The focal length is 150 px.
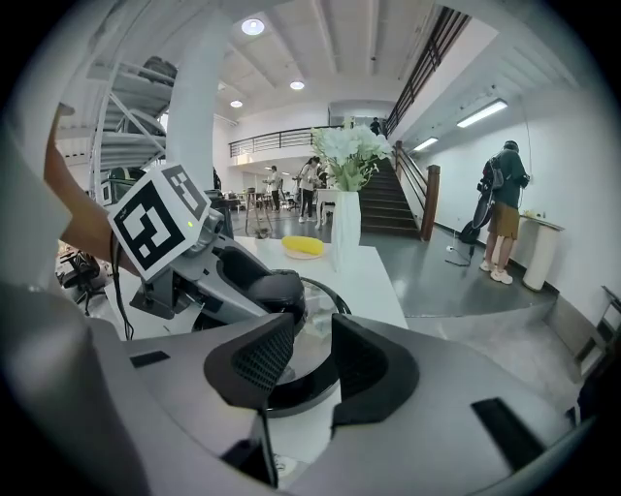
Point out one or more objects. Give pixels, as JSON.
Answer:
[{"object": "lid", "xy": [317, 316]}]

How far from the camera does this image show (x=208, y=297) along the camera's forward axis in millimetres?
112

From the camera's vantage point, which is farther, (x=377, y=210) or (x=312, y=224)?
(x=312, y=224)

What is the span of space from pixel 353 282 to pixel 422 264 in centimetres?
162.6

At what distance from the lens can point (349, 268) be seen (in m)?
0.405

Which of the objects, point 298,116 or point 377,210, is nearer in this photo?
point 377,210

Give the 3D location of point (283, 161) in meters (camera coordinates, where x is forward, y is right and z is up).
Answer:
(6.067, -1.295, 3.642)

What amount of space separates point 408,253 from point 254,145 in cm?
746.5

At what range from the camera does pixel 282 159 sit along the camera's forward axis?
6.013 meters

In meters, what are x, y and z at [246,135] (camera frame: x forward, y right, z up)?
(5.820, -3.166, 5.168)

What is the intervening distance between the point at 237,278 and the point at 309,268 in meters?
0.243

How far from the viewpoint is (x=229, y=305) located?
117 millimetres

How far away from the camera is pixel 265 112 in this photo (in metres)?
5.424

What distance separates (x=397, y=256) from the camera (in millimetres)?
1701

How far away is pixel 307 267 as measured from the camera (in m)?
0.420

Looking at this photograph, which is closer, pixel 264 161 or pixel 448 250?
pixel 448 250

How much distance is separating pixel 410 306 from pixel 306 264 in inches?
39.03

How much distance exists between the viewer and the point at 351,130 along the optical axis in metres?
0.230
